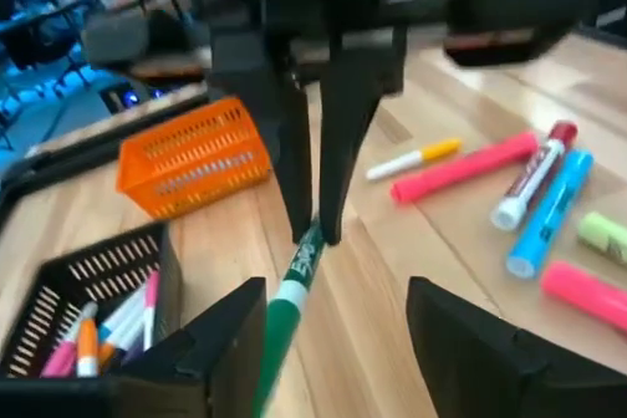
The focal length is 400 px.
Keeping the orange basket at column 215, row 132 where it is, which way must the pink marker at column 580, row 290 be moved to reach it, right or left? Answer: Left.
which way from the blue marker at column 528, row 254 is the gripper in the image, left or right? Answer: Left.
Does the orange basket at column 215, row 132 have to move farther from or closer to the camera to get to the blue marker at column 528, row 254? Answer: Closer.
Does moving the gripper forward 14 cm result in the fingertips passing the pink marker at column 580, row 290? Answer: Yes.
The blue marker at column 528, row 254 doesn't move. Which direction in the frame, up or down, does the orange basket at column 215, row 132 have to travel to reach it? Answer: Down.
